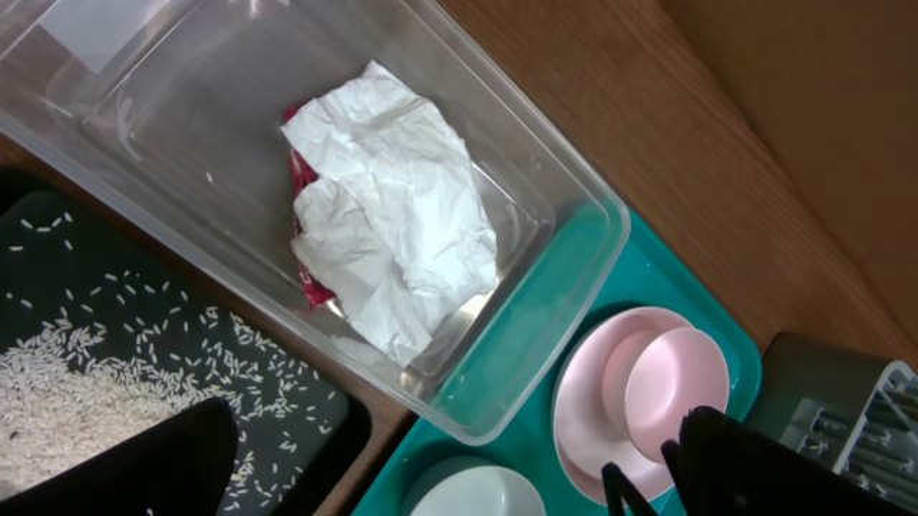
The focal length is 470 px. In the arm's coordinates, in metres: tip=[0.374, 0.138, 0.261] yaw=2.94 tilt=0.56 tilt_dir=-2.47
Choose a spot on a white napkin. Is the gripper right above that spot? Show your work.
White napkin: pixel (396, 242)
Going straight down, the gripper lands at: (332, 298)
Gap right in the picture ≈ 0.041 m
Gap up in the picture ≈ 0.036 m
Picture right, in the arm's axes = (cos(yaw), sin(yaw)) = (cos(2.94), sin(2.94)) = (-0.980, 0.200)
Picture up, in the arm's axes = (-sin(yaw), cos(yaw)) = (-0.200, -0.980)
Move = gap right × picture right + gap up × picture up = 0.041 × (-0.980, 0.200) + 0.036 × (-0.200, -0.980) = (-0.047, -0.027) m
Target = tip + move = (0.374, 0.138) + (-0.047, -0.027) = (0.327, 0.111) m
Distance to move = √((-0.047)² + (-0.027)²) = 0.054 m
Lined up (within 0.02 m)? 0.054 ≥ 0.02, so no
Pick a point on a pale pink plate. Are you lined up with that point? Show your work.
Pale pink plate: pixel (594, 443)
Going straight down, the gripper lands at: (332, 298)
Gap right in the picture ≈ 0.240 m
Gap up in the picture ≈ -0.149 m
Picture right, in the arm's axes = (cos(yaw), sin(yaw)) = (cos(2.94), sin(2.94)) = (-0.980, 0.200)
Picture up, in the arm's axes = (-sin(yaw), cos(yaw)) = (-0.200, -0.980)
Move = gap right × picture right + gap up × picture up = 0.240 × (-0.980, 0.200) + (-0.149) × (-0.200, -0.980) = (-0.205, 0.194) m
Target = tip + move = (0.374, 0.138) + (-0.205, 0.194) = (0.169, 0.332) m
Distance to move = √((-0.205)² + 0.194²) = 0.282 m
Lined up (within 0.02 m)? 0.282 ≥ 0.02, so no
